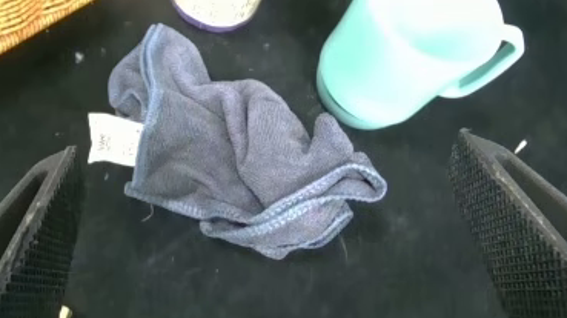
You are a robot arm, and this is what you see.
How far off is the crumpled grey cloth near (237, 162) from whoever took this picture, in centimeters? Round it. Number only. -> 26
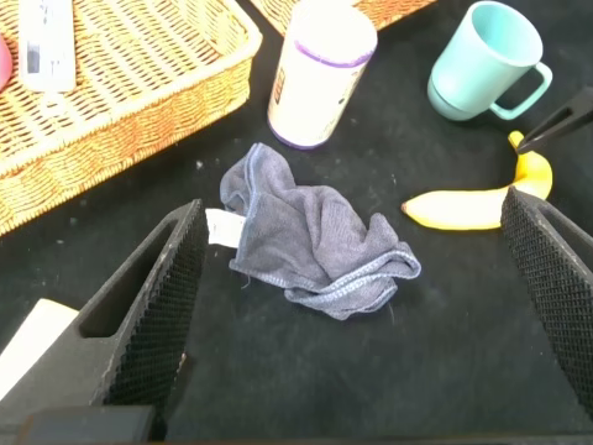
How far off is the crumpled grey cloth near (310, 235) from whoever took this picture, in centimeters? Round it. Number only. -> 29
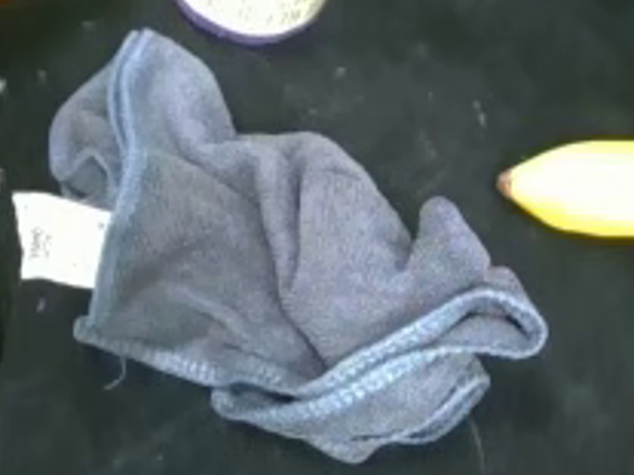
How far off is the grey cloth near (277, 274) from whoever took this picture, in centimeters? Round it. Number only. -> 29
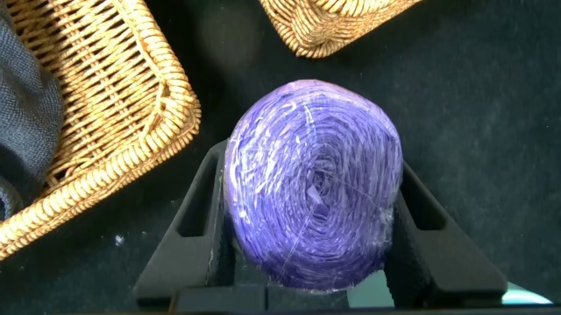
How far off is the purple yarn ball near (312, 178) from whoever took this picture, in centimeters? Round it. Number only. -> 7
